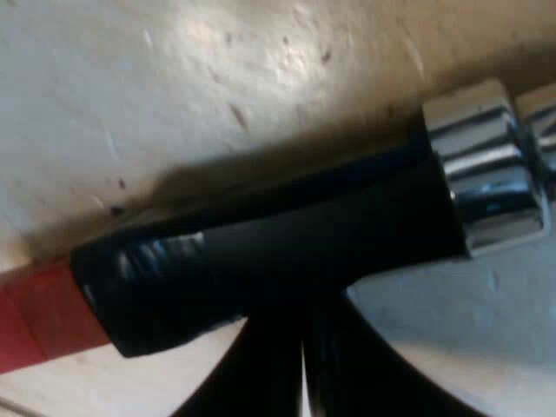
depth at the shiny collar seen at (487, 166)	3.1 inches.
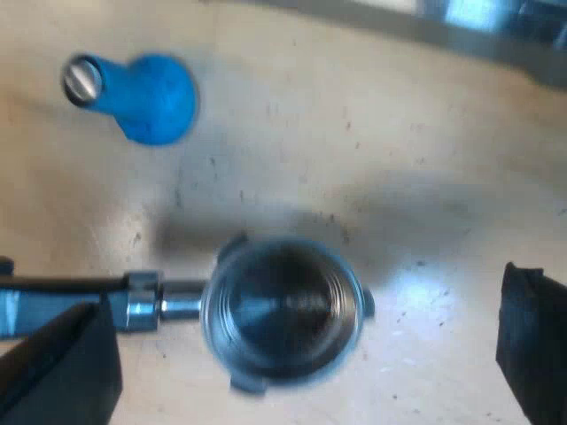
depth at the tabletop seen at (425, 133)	10.8 inches.
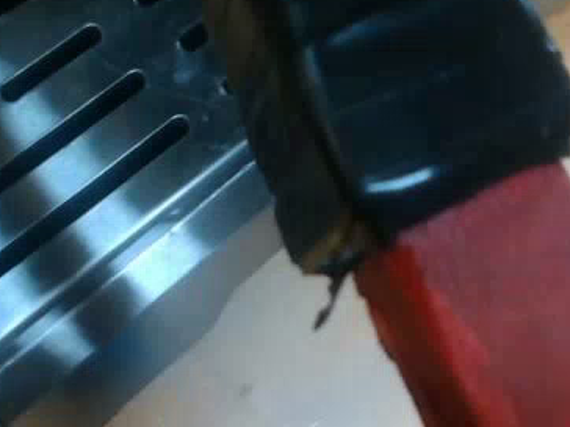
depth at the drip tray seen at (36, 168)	8.8 inches.
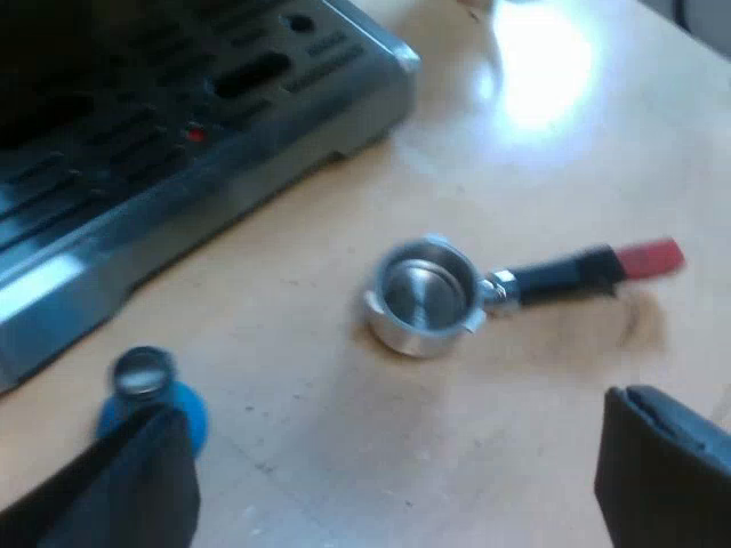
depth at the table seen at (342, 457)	13.7 inches.
